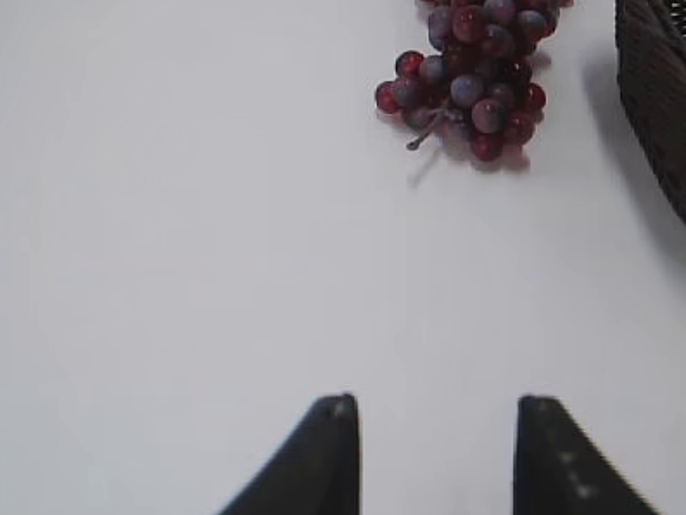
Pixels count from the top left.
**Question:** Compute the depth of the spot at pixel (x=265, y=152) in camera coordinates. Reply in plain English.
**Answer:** I'd estimate 44.6cm.

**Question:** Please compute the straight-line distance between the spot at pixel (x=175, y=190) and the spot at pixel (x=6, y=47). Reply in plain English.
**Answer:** About 14.7cm.

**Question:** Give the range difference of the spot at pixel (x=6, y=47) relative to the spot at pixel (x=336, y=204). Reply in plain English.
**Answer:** Something like 6.5cm.

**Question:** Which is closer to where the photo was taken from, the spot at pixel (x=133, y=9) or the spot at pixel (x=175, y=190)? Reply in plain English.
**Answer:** Looks like the spot at pixel (x=175, y=190).

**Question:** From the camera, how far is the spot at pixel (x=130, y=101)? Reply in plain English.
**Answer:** Somewhere near 46.7cm.

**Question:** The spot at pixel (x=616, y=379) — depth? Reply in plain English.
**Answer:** I'd estimate 37.0cm.

